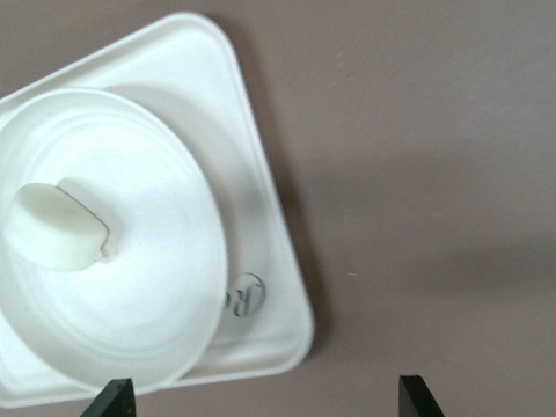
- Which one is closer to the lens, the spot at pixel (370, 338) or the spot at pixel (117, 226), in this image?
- Should be the spot at pixel (370, 338).
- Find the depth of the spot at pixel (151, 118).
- Its depth is about 279 mm.
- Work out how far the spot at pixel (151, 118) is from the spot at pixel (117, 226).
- Straight line: 77 mm.
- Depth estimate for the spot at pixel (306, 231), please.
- Roughly 260 mm.
